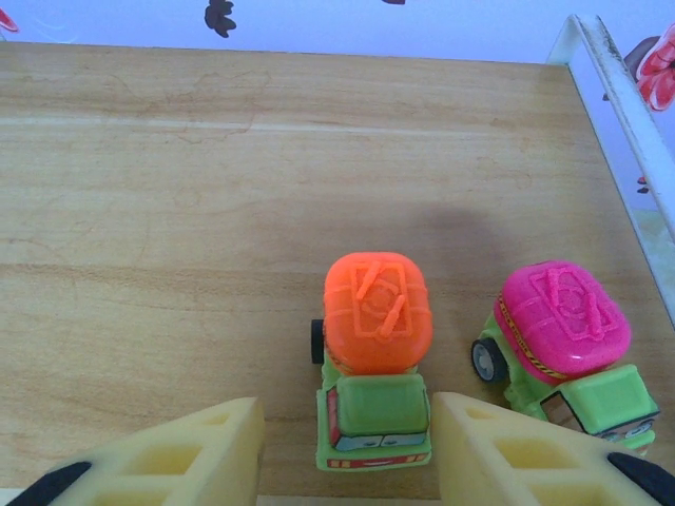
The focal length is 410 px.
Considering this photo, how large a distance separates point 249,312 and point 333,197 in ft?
0.18

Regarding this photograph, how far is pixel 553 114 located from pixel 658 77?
34.9 cm

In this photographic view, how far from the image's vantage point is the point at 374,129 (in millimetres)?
175

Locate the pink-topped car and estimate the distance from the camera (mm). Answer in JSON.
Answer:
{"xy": [564, 343], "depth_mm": 95}

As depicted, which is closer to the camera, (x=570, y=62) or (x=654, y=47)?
(x=570, y=62)

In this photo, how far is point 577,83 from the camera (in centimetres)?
19.2

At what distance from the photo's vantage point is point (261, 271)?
5.47 inches

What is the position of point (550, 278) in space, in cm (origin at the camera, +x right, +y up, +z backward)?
(5.3, -0.6, -10.3)

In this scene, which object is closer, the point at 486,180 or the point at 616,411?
the point at 616,411

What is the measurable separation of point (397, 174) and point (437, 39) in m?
0.32

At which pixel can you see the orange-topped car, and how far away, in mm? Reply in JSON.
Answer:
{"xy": [374, 348], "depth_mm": 91}

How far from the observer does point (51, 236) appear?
0.14 meters

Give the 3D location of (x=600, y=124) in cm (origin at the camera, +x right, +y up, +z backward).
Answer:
(11.1, 5.5, -17.3)

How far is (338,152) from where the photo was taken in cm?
16.8

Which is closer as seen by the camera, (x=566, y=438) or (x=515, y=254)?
(x=566, y=438)

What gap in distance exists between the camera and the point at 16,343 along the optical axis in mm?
124

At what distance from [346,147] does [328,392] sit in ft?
0.34

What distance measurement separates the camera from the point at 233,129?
0.568ft

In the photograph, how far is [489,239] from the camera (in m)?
0.15
